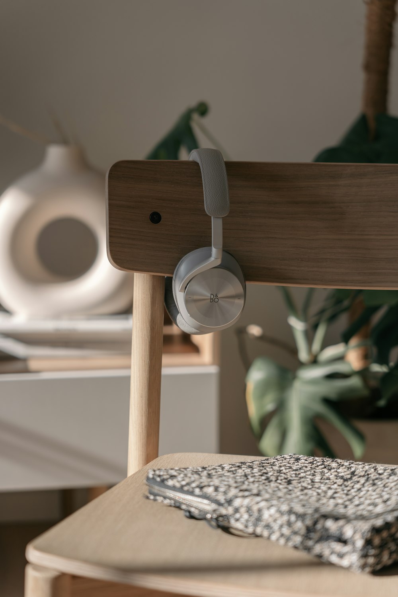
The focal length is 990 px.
Pick the nearer of the ear cushion at 175,309 and the zipper at 182,497.
the zipper
Taking depth into account, what's the distance between the zipper at 182,497 and the headphones at 207,267?
0.242 m
What depth does the camera see the brushed aluminum disc at 215,297 at?
1.031 m
Could you estimate how far the chair leg at 145,370 is from the camera?
1.103 m
distance camera the headphones at 207,267
1.029 m
Work out how far the chair leg at 145,370 is from the brushed aluminum disc at 215,297.
0.133 m
Depth estimate for the surface at 389,175, please.
1.118 m
